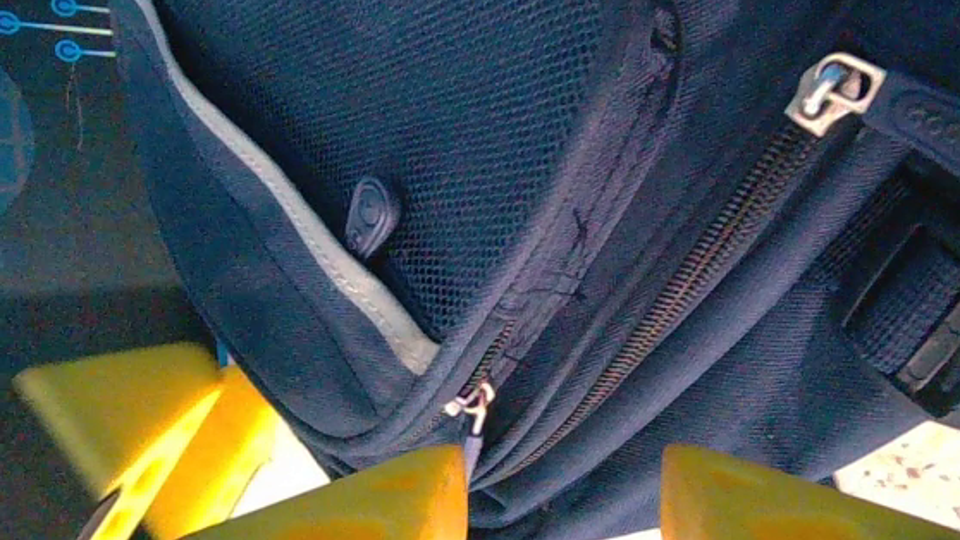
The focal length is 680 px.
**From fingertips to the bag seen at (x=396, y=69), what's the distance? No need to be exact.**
3 in away.

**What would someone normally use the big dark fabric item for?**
It is a bag, normally used for carrying and storing belongings.

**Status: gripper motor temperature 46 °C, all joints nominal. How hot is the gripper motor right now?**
The gripper motor is at 46 °C.

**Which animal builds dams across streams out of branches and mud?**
The beaver

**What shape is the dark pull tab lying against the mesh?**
A rounded oval or teardrop

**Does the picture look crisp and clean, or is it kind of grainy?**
It looks rather grainy, with visible noise in the darker areas.

